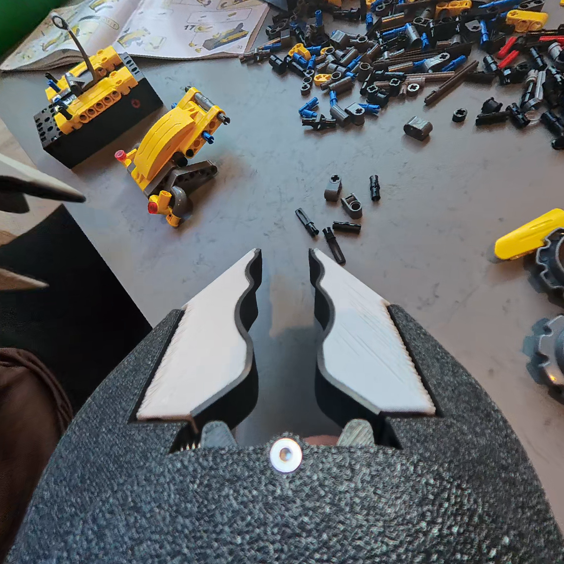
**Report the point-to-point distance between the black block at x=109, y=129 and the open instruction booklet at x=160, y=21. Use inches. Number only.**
5.9

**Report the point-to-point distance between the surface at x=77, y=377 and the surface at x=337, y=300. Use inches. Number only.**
12.7

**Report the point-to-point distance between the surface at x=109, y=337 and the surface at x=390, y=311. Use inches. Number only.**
13.7

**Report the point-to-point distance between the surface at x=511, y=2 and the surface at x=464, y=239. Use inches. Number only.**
7.0

